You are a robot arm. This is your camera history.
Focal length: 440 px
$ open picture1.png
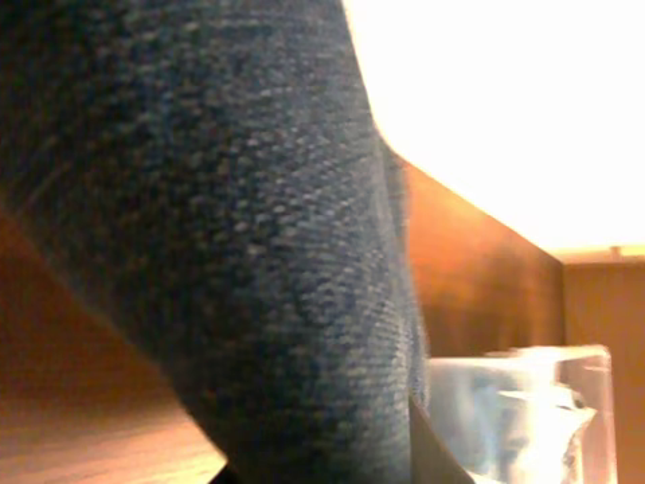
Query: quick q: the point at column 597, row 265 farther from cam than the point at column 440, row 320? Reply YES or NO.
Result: YES
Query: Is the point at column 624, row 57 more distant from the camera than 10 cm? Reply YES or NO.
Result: YES
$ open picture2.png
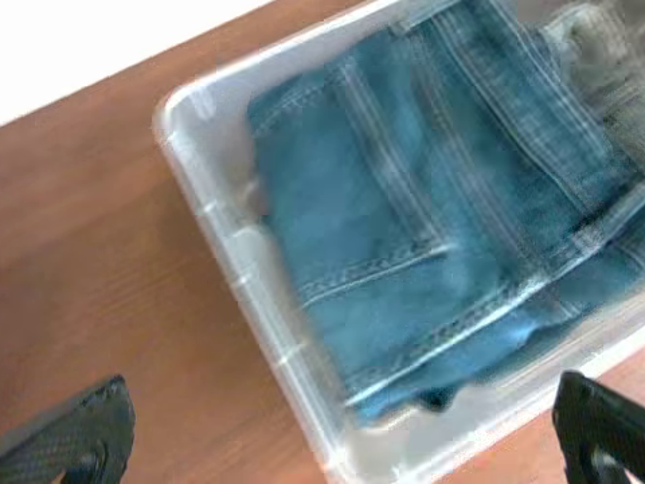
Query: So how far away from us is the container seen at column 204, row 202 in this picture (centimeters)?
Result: roughly 27.1 cm
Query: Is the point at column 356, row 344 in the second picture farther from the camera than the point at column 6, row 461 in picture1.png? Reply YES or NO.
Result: YES
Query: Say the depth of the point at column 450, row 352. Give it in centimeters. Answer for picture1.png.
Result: roughly 48.4 cm
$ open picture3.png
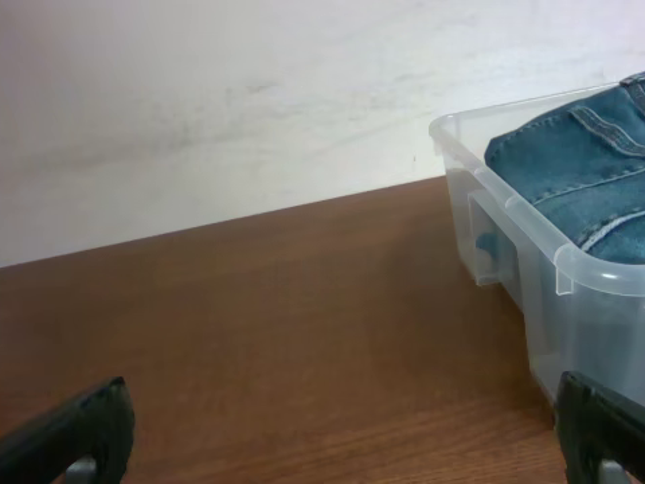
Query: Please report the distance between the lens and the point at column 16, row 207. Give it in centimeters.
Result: roughly 61.4 cm
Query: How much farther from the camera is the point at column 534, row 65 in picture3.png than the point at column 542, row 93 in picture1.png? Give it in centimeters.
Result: 24.5 cm
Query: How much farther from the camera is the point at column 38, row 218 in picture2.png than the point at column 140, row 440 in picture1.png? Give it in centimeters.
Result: 22.5 cm
